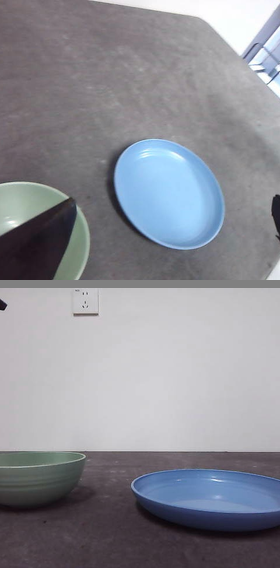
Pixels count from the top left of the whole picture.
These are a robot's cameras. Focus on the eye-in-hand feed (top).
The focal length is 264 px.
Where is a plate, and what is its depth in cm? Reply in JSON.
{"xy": [169, 193], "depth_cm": 45.2}
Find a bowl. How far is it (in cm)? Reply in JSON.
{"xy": [28, 201], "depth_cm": 31.0}
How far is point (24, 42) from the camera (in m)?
0.519
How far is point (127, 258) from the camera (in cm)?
35.6
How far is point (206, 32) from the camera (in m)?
1.054
